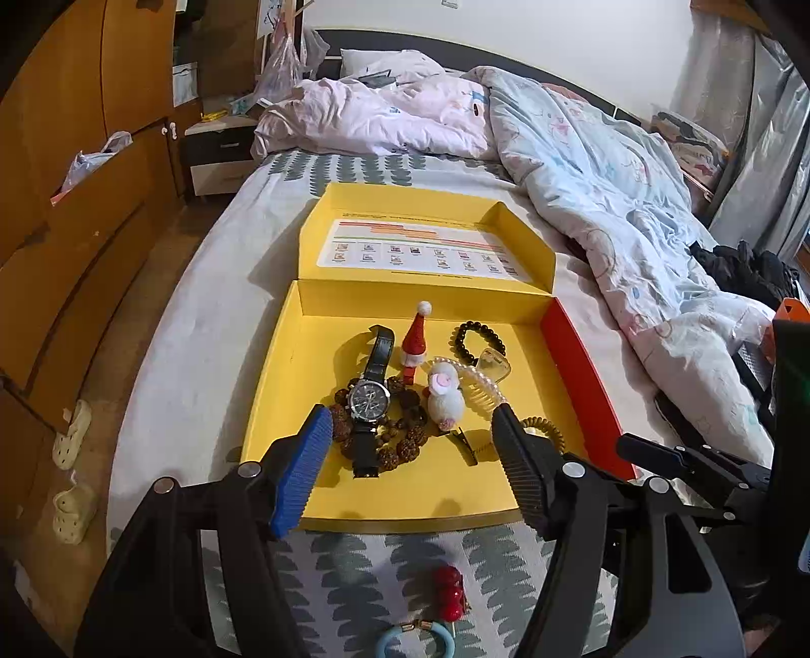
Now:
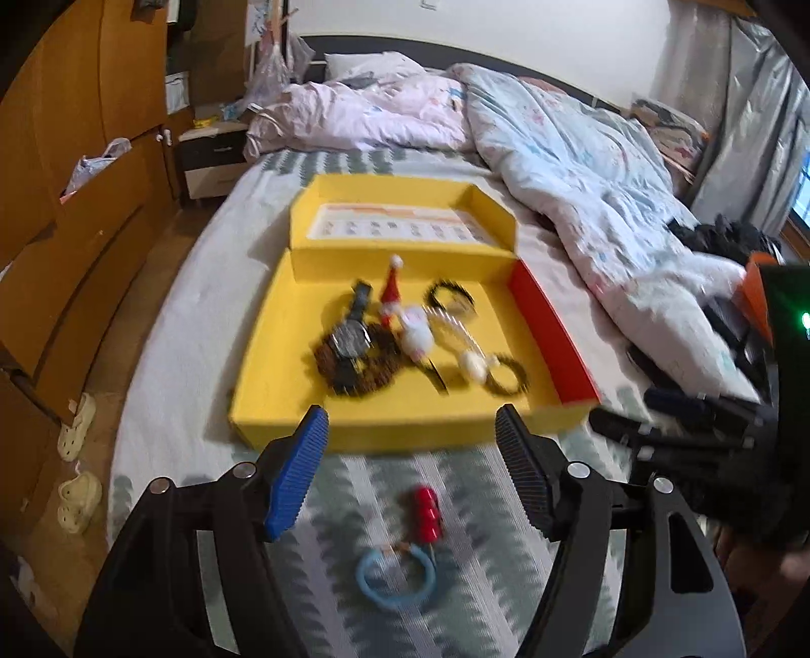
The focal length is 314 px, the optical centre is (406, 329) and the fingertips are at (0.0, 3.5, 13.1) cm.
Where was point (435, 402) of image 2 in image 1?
[463, 474]
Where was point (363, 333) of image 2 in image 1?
[383, 392]
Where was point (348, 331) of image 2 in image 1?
[365, 389]
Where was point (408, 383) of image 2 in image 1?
[433, 451]
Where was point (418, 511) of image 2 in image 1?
[441, 591]
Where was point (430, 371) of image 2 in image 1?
[457, 438]
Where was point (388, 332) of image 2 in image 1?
[411, 391]
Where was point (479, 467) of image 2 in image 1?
[505, 543]
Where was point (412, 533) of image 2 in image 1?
[435, 612]
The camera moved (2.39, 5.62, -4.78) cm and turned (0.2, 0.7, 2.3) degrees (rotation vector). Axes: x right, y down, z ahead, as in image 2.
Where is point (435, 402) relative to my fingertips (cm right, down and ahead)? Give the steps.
In image 1: (463, 474)
Lens distortion: too large to triangulate
Depth by eye ≈ 30.0 cm
Right of the camera = (x - centre x) × depth / focal length = (435 - 406) × 30.0 / 314 = 2.8 cm
Down from the camera = (y - centre y) × depth / focal length = (402 - 329) × 30.0 / 314 = 7.0 cm
Offset = (right, down, depth) - fingertips = (2.8, 7.0, 30.0) - (0.0, 3.5, 13.1) = (2.8, 3.5, 16.9) cm
Is that point where the fingertips would close? no
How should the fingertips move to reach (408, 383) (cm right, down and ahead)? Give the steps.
In image 1: (433, 451)
Lens distortion: too large to triangulate
Depth by eye ≈ 31.4 cm
Right of the camera = (x - centre x) × depth / focal length = (408 - 406) × 31.4 / 314 = 0.2 cm
Down from the camera = (y - centre y) × depth / focal length = (383 - 329) × 31.4 / 314 = 5.4 cm
Offset = (right, down, depth) - fingertips = (0.2, 5.4, 31.4) - (0.0, 3.5, 13.1) = (0.2, 1.9, 18.3) cm
Is that point where the fingertips would close? no
